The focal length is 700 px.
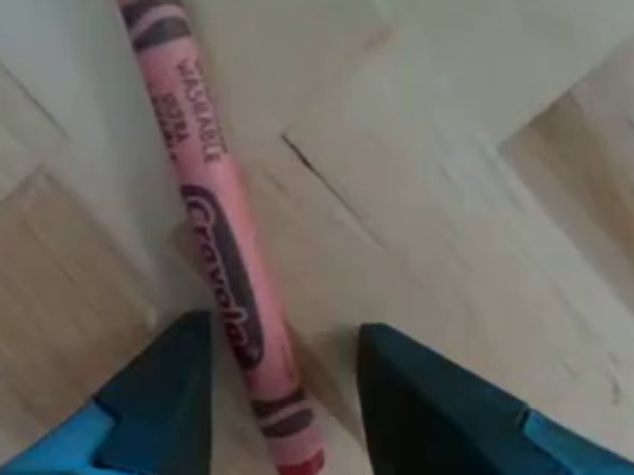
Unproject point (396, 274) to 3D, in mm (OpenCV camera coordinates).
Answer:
(12, 6, 110)

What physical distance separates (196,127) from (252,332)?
3.2 cm

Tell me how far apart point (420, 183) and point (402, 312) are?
0.067 feet

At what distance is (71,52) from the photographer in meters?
0.100

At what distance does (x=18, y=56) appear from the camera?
9.9 cm

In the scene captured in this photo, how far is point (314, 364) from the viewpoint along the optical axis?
11.3 cm

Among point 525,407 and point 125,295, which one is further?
point 125,295

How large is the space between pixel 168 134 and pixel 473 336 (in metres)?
0.057

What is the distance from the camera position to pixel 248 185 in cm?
10.6

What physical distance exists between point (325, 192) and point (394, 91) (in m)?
0.018

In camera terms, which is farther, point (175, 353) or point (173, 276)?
point (173, 276)

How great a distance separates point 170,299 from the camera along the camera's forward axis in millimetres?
110

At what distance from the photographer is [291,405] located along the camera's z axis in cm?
10.9

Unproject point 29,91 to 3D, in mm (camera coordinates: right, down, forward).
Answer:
(-43, -22, 101)

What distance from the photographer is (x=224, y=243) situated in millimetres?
103

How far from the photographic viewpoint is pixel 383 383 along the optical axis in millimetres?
94

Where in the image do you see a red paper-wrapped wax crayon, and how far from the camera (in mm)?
(205, 188), 102 mm
